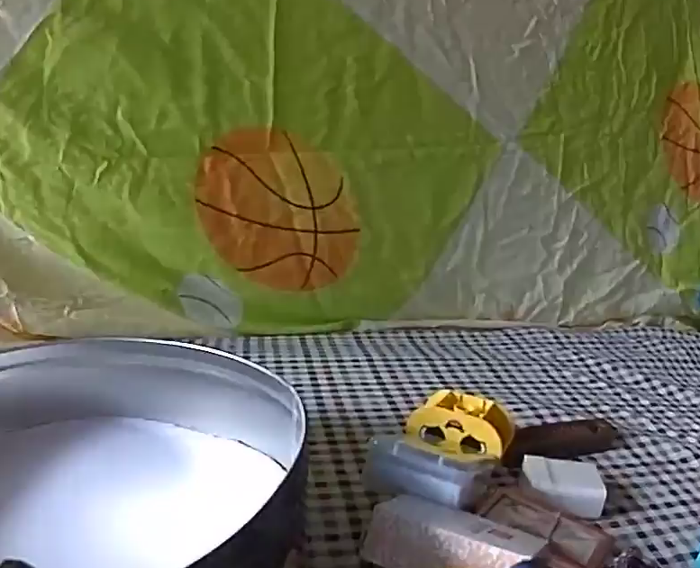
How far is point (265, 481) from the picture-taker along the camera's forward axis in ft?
0.93

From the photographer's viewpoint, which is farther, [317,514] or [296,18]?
[296,18]

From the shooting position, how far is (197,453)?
0.32 meters

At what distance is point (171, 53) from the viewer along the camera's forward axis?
1.471ft

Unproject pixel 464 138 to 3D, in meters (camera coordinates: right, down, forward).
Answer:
(0.118, -0.152, 0.546)

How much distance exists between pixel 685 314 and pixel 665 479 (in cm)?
42.9

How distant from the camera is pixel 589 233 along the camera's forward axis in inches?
24.07

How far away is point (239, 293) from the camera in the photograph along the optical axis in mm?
533

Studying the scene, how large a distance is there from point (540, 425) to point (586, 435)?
0.117 ft

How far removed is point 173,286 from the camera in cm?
51.8

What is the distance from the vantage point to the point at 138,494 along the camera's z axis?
267mm

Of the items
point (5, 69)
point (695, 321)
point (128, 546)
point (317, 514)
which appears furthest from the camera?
point (695, 321)

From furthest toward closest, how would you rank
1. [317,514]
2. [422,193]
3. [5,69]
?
1. [422,193]
2. [5,69]
3. [317,514]

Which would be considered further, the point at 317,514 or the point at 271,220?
the point at 271,220

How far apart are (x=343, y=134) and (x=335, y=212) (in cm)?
7.6

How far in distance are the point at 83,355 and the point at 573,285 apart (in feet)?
1.74

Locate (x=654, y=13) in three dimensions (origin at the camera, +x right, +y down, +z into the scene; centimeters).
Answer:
(39.9, -37.2, 57.6)

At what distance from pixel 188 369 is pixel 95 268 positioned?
22.2 centimetres

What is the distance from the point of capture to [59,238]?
0.47 meters

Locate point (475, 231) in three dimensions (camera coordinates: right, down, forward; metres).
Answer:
(0.132, -0.058, 0.575)

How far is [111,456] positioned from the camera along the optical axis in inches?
11.92

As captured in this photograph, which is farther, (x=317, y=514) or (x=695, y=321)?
(x=695, y=321)

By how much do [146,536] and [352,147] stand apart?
39.3 centimetres
